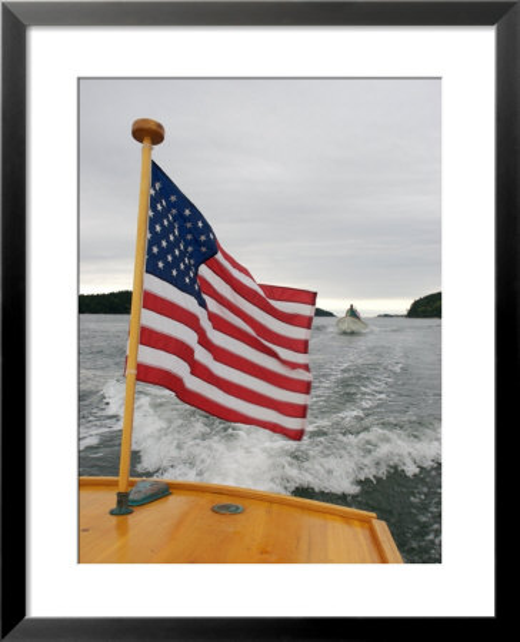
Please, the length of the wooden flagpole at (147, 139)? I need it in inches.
The span of the wooden flagpole at (147, 139) along its longest direction is 33.5 in.
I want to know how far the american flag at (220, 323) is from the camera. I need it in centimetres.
The camera is separated from the american flag at (220, 323) by 132.8 cm.
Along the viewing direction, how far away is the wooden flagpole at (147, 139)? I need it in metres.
The range from the camera to the wooden flagpole at (147, 139) is 1.232 m.
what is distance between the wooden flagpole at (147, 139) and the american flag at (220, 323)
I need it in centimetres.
The direct distance between the wooden flagpole at (147, 139) and the american flag at (220, 323) works out to 44.1 cm.
